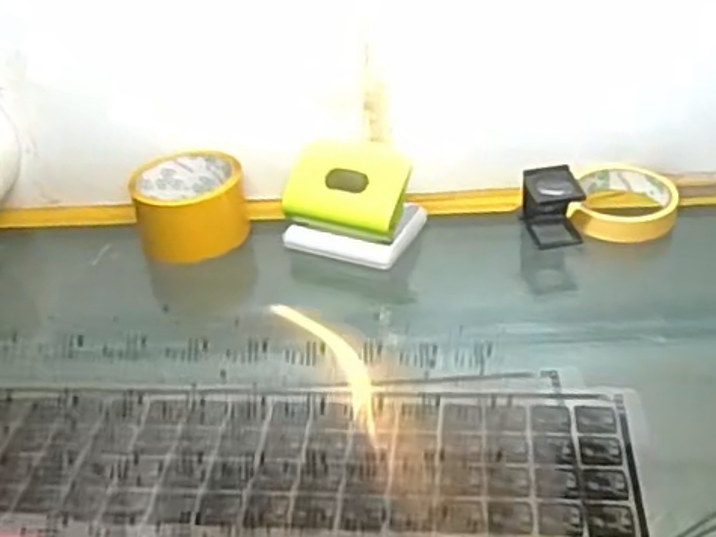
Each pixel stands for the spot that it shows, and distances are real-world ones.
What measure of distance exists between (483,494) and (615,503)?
0.074 metres

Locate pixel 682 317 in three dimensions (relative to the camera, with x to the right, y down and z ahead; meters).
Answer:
(0.319, 0.048, 0.868)

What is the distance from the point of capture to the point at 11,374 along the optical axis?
86.7cm

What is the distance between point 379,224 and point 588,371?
0.302 metres

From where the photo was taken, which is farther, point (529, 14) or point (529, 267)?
point (529, 14)

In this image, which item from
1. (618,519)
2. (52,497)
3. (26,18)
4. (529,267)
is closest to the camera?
(618,519)

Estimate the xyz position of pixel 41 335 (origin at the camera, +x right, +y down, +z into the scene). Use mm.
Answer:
(-301, 64, 863)

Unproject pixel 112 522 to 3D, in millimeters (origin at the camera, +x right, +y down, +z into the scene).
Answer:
(-140, 144, 518)

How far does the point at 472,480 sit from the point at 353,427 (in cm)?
8.5

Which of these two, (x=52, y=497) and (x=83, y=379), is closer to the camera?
(x=52, y=497)

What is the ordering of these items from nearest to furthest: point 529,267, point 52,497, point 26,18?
point 52,497 → point 529,267 → point 26,18

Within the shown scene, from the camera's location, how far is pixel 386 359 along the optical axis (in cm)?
82.7

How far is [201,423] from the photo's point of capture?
1.901ft

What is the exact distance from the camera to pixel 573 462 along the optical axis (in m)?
0.527

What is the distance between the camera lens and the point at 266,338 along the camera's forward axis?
833mm

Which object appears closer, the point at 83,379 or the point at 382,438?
the point at 382,438

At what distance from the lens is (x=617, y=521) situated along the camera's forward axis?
49.2cm

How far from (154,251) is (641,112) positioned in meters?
0.517

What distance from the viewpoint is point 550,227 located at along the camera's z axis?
73.7 centimetres

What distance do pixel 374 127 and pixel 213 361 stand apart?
0.861 feet

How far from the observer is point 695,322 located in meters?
0.871

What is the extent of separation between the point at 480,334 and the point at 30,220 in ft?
1.407

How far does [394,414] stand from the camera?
57.3 cm
